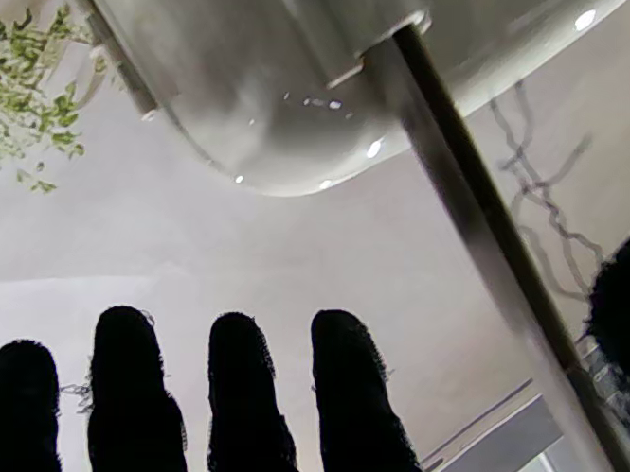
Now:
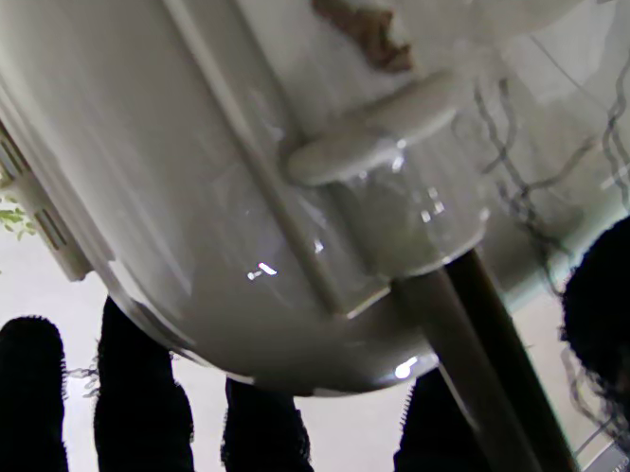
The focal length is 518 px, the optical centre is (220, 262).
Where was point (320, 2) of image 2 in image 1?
out of view
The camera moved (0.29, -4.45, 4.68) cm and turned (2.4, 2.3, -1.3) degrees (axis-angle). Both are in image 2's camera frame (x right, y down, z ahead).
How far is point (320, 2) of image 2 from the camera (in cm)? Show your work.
Same point in image 1: out of view, so can't triangulate
Depth by eye ~ 6.1 cm
